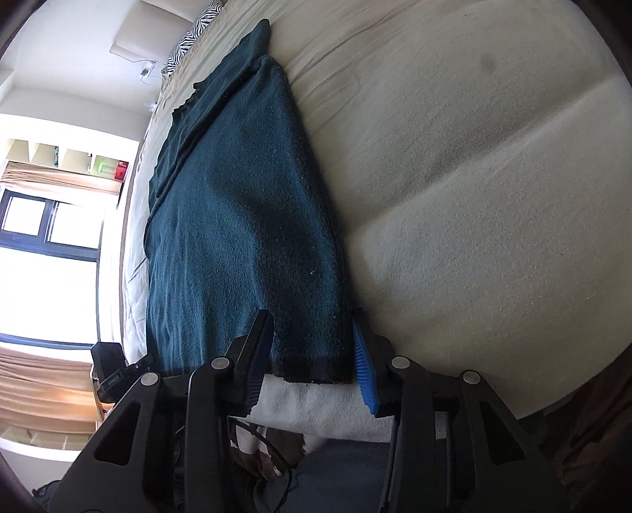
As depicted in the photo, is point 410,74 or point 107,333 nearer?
point 410,74

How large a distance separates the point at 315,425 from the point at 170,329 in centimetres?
28.1

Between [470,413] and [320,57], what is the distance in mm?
286

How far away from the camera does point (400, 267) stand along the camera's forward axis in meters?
0.126

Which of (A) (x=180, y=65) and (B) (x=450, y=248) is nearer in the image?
(B) (x=450, y=248)

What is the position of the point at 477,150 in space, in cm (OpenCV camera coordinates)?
(8.7, -5.6, 9.9)

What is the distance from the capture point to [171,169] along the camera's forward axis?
1.342 feet

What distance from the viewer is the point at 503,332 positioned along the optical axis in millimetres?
84

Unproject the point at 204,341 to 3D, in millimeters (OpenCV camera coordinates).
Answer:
(-108, 85, 227)

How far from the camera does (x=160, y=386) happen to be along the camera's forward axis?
0.206 feet

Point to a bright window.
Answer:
[47, 237]

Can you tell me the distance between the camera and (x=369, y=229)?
142 mm

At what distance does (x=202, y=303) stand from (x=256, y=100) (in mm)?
231

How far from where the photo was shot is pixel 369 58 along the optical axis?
0.154 meters

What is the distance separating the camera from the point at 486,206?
0.096m

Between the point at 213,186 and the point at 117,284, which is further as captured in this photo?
the point at 117,284

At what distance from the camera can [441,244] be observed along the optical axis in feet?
0.367

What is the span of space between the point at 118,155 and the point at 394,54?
2.865m
